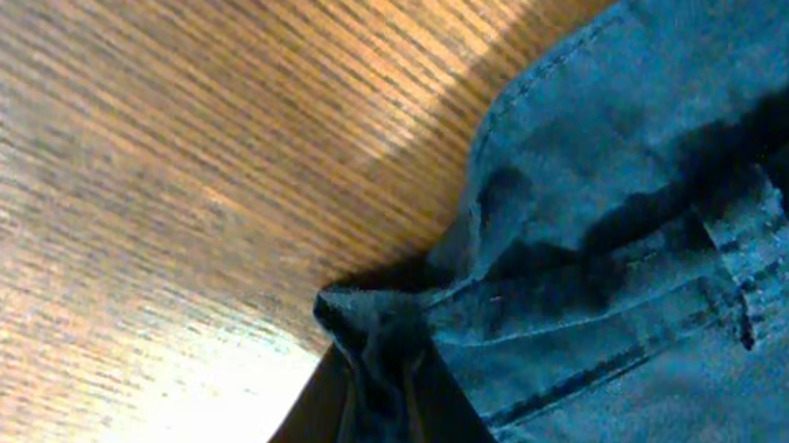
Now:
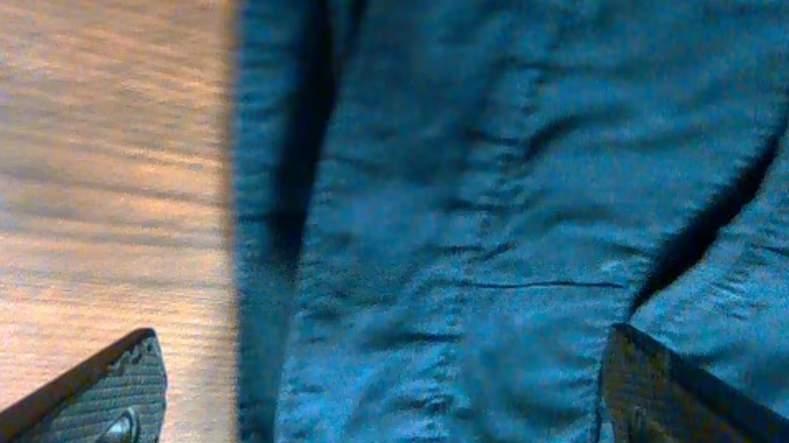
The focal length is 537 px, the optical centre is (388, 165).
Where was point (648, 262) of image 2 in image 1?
out of view
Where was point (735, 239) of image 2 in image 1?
out of view
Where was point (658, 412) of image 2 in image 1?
on the gripper
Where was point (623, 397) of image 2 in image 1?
on the gripper
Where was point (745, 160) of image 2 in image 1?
out of view
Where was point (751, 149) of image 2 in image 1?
out of view
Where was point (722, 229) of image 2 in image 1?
out of view
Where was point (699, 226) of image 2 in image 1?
out of view
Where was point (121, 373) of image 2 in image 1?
on the gripper
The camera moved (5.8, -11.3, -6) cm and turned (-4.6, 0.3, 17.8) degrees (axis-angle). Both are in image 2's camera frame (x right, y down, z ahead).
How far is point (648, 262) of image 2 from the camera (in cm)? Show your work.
In image 1: out of view, so can't triangulate
Depth by eye ≈ 18.6 cm
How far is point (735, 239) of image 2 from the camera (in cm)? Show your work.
In image 1: out of view, so can't triangulate
Depth by eye ≈ 19.7 cm
